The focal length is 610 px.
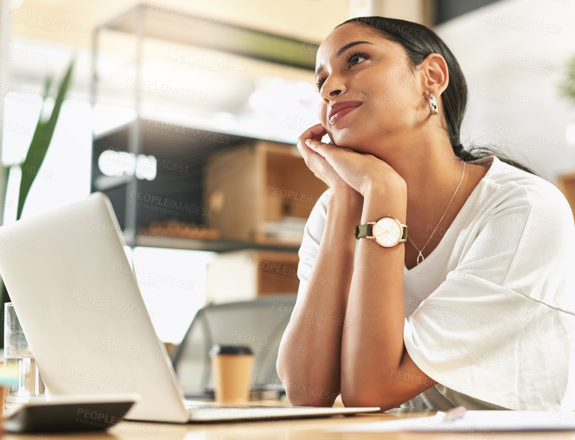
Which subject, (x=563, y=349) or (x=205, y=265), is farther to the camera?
(x=205, y=265)

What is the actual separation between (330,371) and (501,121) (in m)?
2.75

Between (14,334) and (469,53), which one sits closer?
(14,334)

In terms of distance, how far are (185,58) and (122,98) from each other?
431mm

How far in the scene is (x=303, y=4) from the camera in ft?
11.5

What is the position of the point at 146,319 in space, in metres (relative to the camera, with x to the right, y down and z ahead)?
(-0.14, 0.10, 0.60)

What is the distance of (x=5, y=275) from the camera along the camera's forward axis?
0.79 m

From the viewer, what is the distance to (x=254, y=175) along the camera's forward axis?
352cm

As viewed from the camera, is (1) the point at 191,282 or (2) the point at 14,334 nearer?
(2) the point at 14,334

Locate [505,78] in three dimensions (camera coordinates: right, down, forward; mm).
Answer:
(1211, -790, 3424)

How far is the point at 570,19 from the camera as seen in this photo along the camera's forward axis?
10.2ft

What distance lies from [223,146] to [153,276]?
924 millimetres

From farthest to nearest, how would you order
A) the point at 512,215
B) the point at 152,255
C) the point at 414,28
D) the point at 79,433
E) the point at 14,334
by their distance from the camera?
the point at 152,255 → the point at 414,28 → the point at 512,215 → the point at 14,334 → the point at 79,433

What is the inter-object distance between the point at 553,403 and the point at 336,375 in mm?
361

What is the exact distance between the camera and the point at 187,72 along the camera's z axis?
3463mm

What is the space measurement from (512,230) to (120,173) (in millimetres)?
2429

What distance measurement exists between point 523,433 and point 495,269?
0.41m

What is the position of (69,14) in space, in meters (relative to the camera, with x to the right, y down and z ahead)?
(-1.09, -1.03, 3.08)

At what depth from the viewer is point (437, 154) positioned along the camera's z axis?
1312 mm

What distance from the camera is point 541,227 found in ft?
3.37

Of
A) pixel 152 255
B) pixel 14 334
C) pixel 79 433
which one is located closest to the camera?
pixel 79 433

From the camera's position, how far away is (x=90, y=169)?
3.12 m

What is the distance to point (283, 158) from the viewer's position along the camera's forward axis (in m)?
3.75
